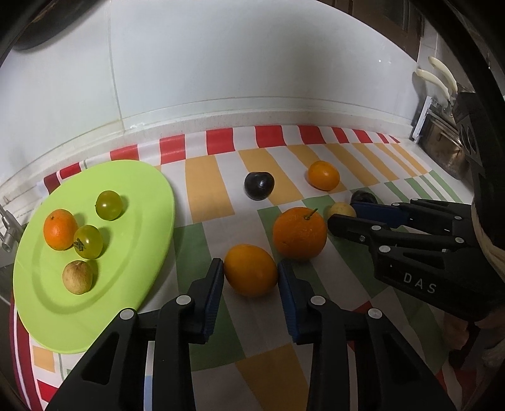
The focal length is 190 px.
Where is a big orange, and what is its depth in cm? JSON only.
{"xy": [299, 232], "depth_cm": 12.5}
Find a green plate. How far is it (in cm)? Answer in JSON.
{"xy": [132, 177], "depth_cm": 18.0}
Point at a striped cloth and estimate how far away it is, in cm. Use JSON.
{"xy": [205, 190], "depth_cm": 19.2}
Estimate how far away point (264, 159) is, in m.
0.237
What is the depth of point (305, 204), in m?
0.185
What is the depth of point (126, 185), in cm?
17.6
